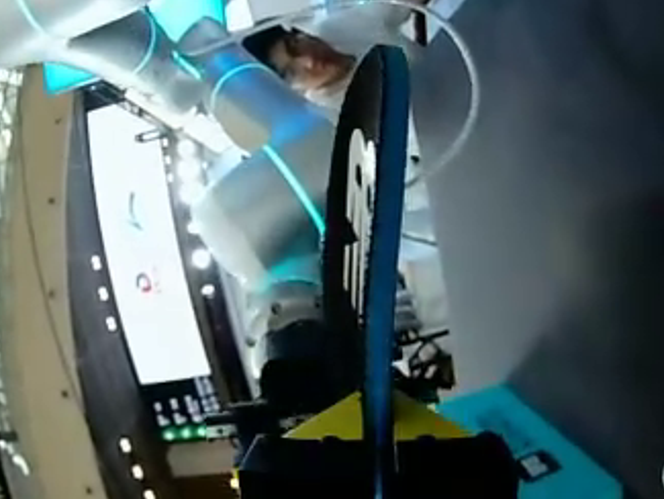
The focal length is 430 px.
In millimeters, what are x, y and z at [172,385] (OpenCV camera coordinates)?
(-2662, 2238, 6571)

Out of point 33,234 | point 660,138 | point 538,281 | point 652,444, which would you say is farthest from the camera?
point 33,234

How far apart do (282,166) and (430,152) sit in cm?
56.6

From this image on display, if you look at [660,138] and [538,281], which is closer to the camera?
[660,138]

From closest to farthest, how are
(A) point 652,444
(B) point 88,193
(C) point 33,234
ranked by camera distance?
(A) point 652,444
(C) point 33,234
(B) point 88,193

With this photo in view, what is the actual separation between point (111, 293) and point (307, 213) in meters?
6.983

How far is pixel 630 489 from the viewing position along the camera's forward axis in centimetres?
34.9

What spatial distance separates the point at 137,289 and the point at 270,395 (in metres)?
6.921

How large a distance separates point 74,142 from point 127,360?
3568 millimetres

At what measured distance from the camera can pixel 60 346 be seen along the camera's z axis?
4.941 metres

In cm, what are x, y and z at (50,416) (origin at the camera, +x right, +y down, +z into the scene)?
(-359.4, 210.2, 430.4)

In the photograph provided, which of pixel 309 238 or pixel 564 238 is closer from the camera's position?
pixel 309 238

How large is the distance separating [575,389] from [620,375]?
109mm

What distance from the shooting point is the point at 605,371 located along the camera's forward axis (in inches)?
15.62

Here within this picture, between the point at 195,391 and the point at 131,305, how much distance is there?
5.623ft

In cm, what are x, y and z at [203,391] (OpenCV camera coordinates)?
(-214.9, 232.7, 664.3)

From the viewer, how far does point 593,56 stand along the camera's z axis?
31.6 cm

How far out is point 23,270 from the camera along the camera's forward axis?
14.907ft

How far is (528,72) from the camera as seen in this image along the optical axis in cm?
43.8

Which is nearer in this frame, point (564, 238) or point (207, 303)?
point (564, 238)

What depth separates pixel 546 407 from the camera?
0.552 m

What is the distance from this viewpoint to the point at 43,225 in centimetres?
501.5

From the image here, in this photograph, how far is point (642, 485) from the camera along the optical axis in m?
0.327
